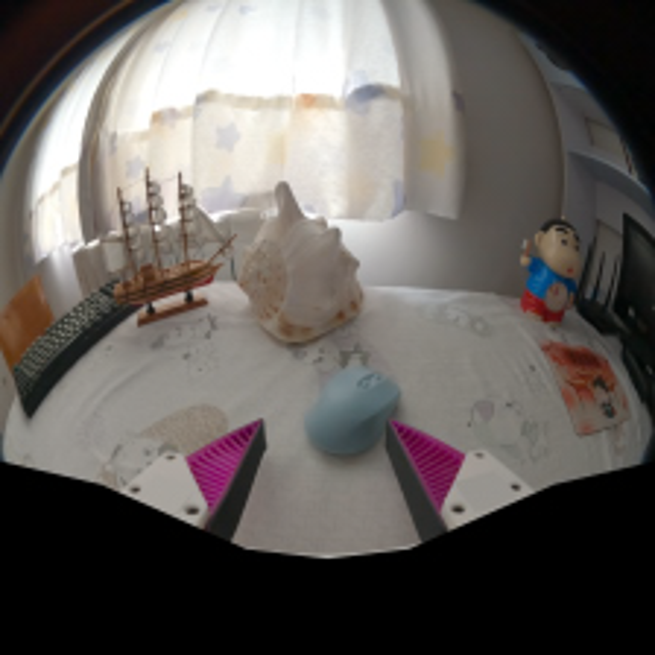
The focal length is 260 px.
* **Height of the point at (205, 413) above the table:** 0.0 centimetres
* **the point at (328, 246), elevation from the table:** 11.4 centimetres
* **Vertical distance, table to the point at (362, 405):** 3.4 centimetres
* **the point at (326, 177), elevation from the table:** 19.1 centimetres
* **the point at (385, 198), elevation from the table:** 15.7 centimetres
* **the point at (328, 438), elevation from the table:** 1.5 centimetres
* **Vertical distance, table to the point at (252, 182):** 18.2 centimetres
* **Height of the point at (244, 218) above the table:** 9.6 centimetres
